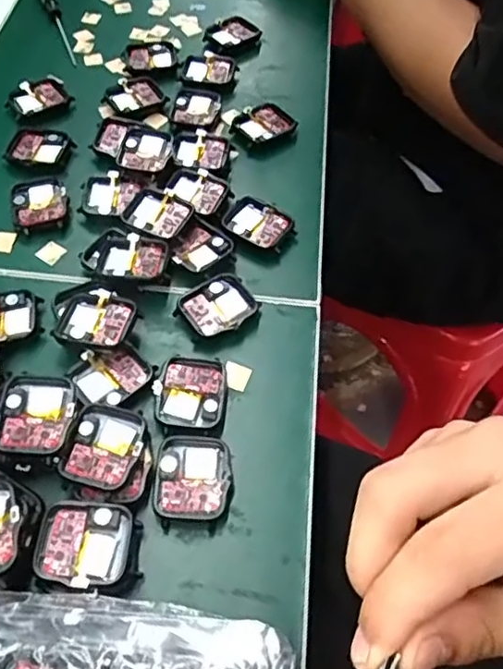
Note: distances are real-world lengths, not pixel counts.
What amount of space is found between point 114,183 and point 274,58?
0.206 metres

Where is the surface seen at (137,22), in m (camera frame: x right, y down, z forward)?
(-0.105, -0.287, 0.553)

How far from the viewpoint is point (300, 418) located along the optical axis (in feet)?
1.149

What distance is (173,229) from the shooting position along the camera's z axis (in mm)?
400

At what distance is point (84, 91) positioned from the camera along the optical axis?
1.607 feet

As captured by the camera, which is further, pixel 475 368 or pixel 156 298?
pixel 475 368

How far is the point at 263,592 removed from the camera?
0.996 ft

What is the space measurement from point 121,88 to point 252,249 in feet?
0.629

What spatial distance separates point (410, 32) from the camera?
0.527 m

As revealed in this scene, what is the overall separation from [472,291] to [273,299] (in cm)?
38.6

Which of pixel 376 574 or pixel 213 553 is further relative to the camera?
pixel 213 553

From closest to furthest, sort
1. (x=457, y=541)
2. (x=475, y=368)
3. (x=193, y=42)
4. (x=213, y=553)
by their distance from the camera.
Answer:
(x=457, y=541) → (x=213, y=553) → (x=193, y=42) → (x=475, y=368)

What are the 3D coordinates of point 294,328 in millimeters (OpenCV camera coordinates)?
(26, -4, 383)

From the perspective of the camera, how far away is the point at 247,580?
1.005 feet

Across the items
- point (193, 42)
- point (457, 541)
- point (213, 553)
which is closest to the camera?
point (457, 541)

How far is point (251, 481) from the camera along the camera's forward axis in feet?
1.080

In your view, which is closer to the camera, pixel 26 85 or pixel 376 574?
pixel 376 574

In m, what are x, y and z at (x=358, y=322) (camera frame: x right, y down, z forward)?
(0.142, -0.016, 0.834)

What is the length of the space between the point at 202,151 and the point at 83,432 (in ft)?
0.781

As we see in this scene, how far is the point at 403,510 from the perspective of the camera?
0.204 m

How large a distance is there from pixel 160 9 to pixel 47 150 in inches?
8.36

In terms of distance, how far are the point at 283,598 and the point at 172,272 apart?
19.7 centimetres

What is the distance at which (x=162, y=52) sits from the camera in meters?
0.515
